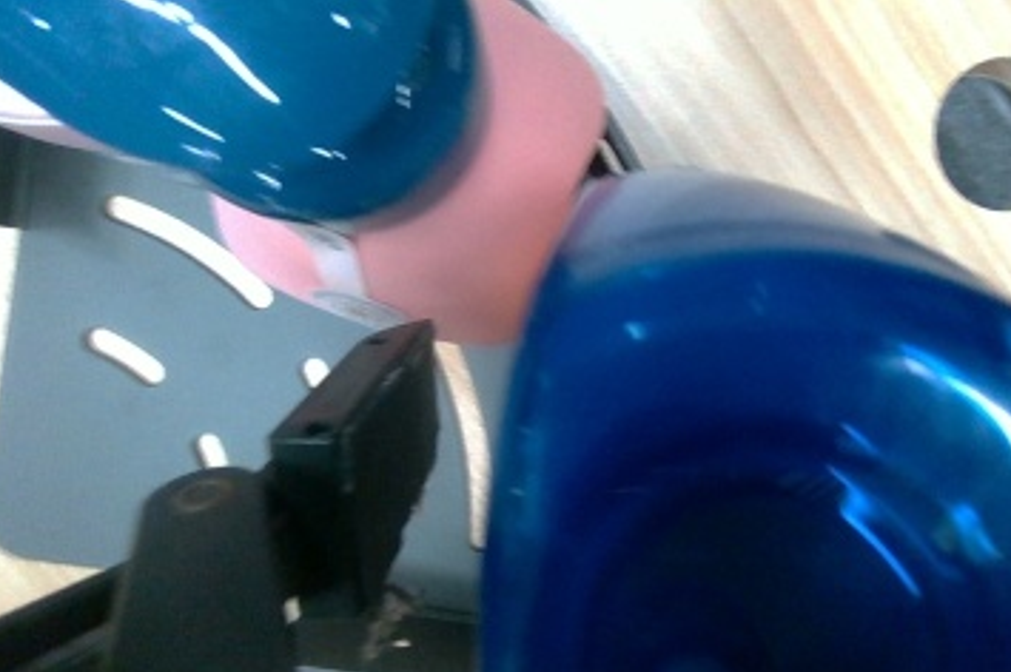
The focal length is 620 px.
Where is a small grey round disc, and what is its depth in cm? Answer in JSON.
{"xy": [1009, 132], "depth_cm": 20.7}
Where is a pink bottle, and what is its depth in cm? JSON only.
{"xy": [494, 237], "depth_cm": 9.4}
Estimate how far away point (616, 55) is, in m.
0.194
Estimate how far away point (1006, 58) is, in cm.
20.2
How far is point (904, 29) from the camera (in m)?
0.199
